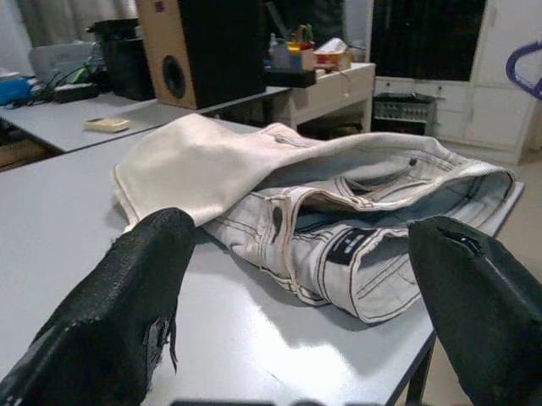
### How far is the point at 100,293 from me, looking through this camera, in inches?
2.4 inches

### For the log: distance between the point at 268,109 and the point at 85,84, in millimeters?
679 millimeters

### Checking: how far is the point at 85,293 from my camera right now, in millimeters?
60 millimeters

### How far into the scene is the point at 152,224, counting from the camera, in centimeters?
8.3 centimeters

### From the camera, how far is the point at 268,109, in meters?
1.132 meters

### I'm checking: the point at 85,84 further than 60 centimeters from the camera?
yes

